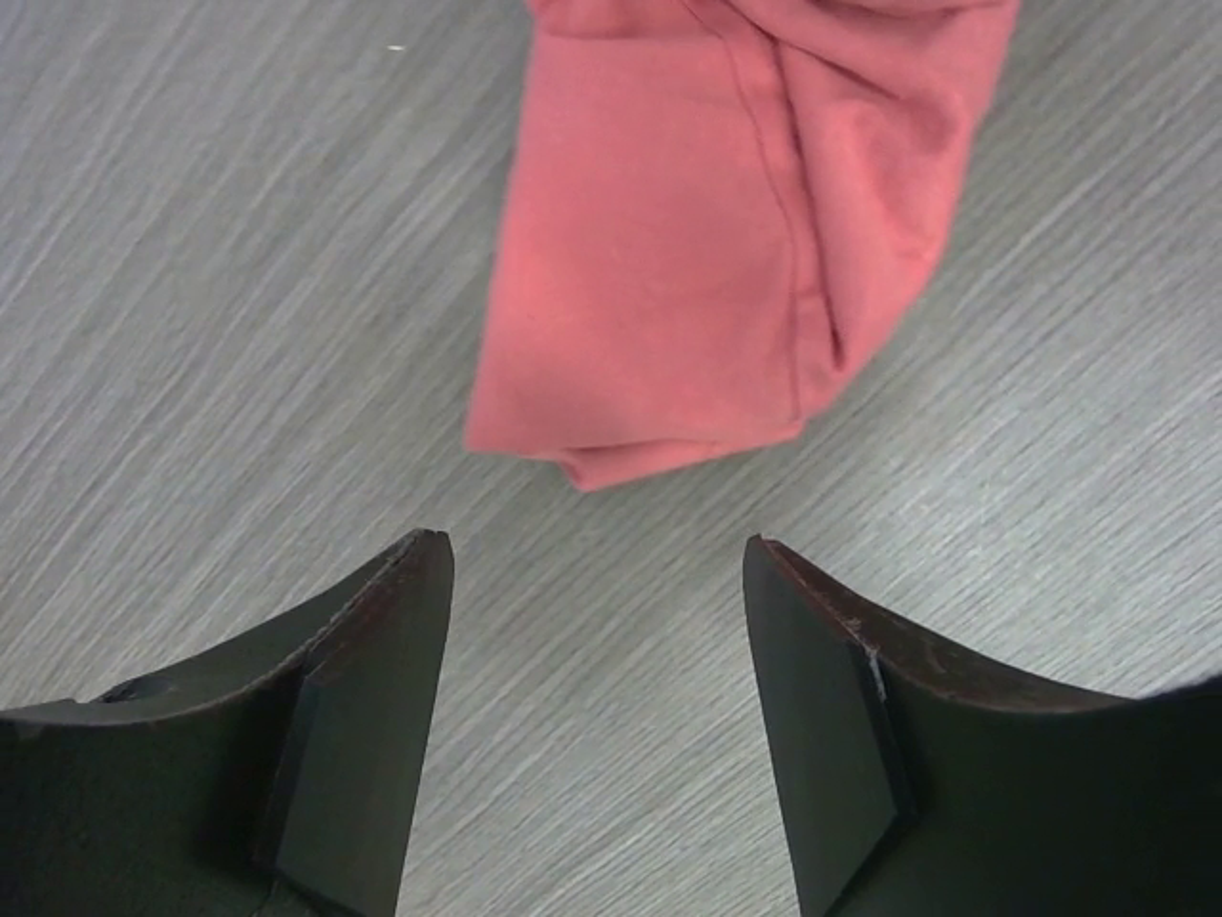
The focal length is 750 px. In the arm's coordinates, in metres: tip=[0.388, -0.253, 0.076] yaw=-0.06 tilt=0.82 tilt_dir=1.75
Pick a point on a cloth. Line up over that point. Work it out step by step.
Cloth: at (736, 182)
Where the gripper would land: (651, 509)
Error right in the picture ≈ 0.024 m
Error up in the picture ≈ 0.080 m
Picture right, in the arm's axes = (cos(yaw), sin(yaw)) = (cos(-0.06), sin(-0.06)) = (0.998, -0.060)
Picture up, in the arm's axes = (-sin(yaw), cos(yaw)) = (0.060, 0.998)
Move = error right · picture right + error up · picture up = 0.024 · (0.998, -0.060) + 0.080 · (0.060, 0.998) = (0.029, 0.078) m
New position = tip + move = (0.388, -0.253) + (0.029, 0.078) = (0.417, -0.175) m
Distance to move = √(0.029² + 0.078²) = 0.083 m
Lined up to begin with (within 0.02 m)? 0.083 ≥ 0.02, so no
